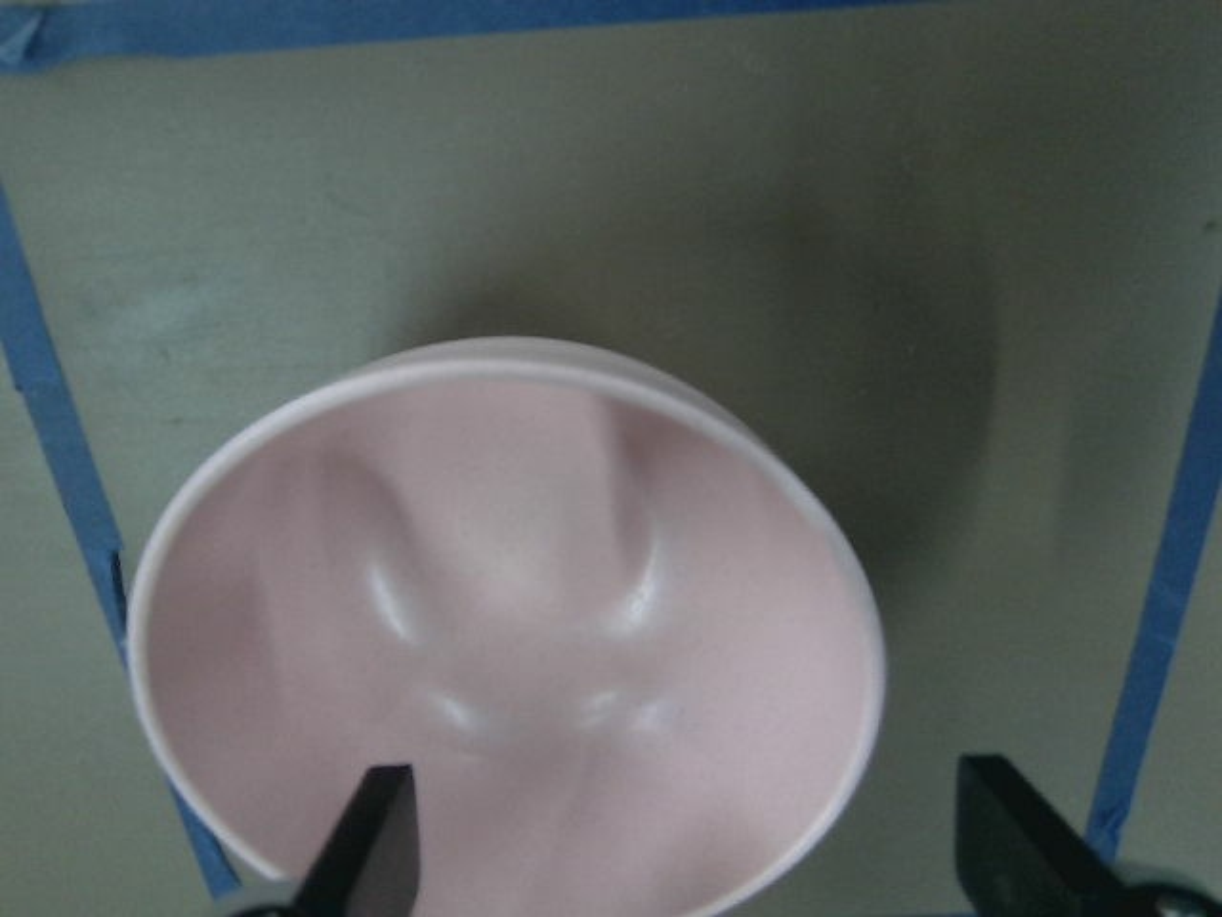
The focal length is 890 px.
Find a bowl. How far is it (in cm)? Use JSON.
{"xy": [503, 564], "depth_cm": 19.3}
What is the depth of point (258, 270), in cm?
16.8
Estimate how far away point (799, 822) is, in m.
0.156
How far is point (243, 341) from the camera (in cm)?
17.4
